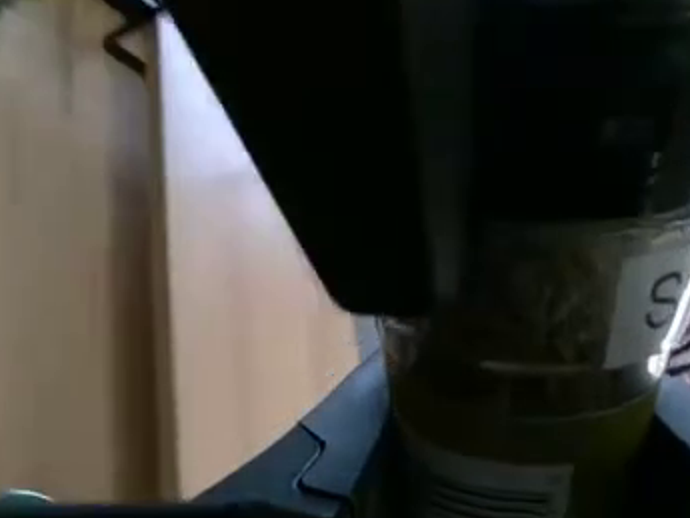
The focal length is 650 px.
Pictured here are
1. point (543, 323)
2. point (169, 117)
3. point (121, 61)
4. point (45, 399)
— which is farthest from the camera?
point (121, 61)

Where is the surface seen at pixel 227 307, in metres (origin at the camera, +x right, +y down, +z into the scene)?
(-0.067, 0.028, 0.396)

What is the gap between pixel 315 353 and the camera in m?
0.463

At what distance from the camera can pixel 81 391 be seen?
0.346m

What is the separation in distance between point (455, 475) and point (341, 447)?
14 millimetres

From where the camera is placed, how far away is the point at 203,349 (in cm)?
36.6

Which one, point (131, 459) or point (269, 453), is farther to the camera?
point (131, 459)

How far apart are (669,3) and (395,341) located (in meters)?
0.043

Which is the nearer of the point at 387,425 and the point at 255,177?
the point at 387,425

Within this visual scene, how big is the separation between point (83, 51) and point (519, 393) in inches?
16.89

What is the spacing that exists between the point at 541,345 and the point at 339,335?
446 millimetres

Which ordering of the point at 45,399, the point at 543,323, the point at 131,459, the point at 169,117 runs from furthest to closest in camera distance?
the point at 169,117 → the point at 131,459 → the point at 45,399 → the point at 543,323

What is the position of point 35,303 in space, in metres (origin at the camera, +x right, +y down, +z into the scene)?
(-0.149, 0.021, 0.340)

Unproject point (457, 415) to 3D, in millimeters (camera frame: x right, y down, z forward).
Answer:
(12, 17, 68)

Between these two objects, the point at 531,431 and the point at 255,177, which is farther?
the point at 255,177

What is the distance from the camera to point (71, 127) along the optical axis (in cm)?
39.8

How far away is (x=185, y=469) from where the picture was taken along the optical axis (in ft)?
1.071

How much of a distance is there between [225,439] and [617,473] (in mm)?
309

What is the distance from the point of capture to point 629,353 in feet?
0.201

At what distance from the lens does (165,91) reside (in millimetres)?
409

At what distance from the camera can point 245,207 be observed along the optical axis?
1.465ft

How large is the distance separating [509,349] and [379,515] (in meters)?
0.023

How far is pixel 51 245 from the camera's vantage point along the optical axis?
0.360 meters
